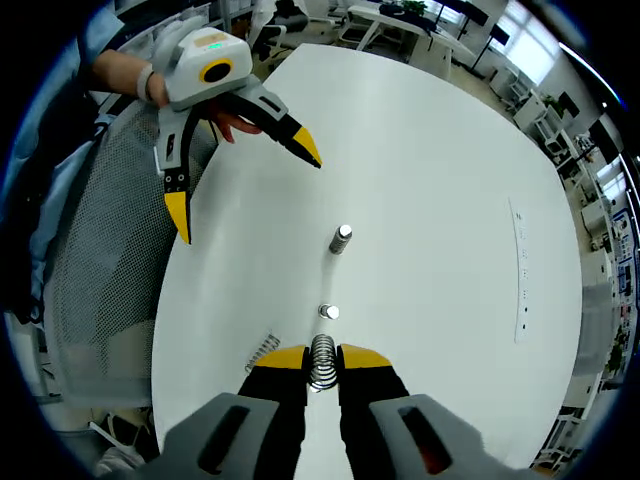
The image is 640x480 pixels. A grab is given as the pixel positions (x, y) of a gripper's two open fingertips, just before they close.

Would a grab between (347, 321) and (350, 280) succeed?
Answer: No

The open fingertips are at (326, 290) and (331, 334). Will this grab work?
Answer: Yes

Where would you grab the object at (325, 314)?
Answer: [[324, 327], [332, 296]]

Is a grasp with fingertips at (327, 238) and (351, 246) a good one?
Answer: Yes

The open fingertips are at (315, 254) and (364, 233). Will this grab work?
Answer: Yes

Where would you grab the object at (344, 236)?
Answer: [[324, 234], [354, 250]]

